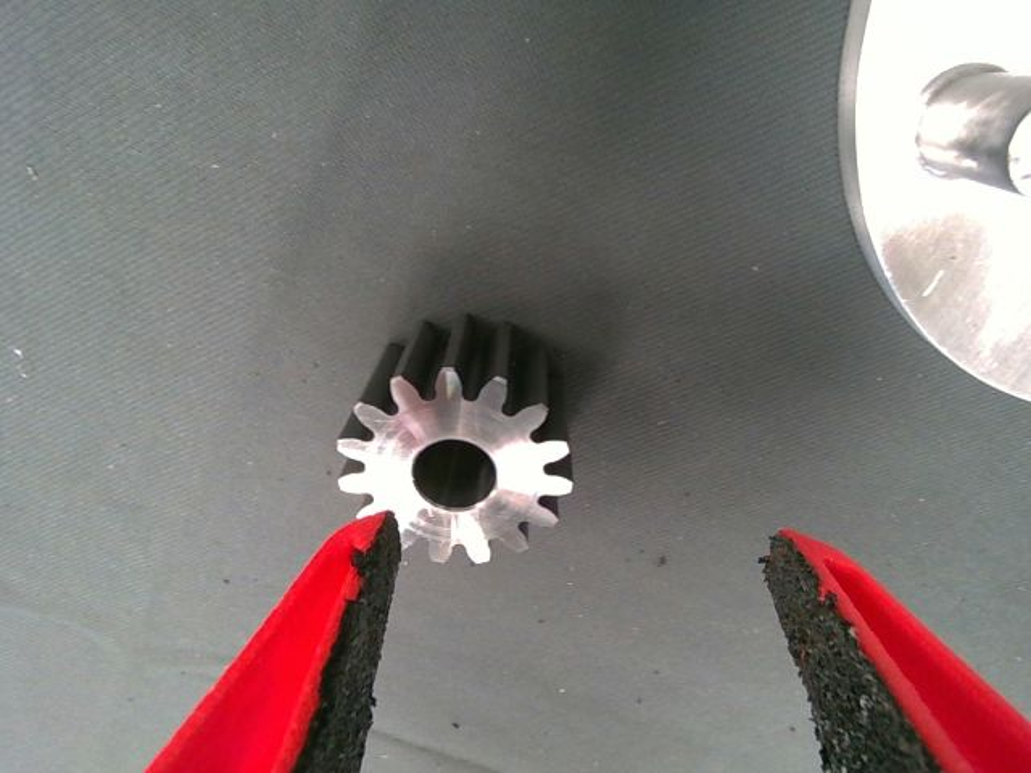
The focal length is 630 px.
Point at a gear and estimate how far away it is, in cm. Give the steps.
Pixel: (456, 490)
Endpoints: (421, 536), (519, 329)
Span in pixels = √((519 − 421)² + (536 − 329)²) = 229 px
Physical span ≈ 4.3 cm
Depth = focal length × physical span / span in pixels = 630 × 4.3 / 229 = 11.8 cm
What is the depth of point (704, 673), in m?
0.168
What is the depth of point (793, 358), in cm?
12.5
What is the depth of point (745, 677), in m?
0.169
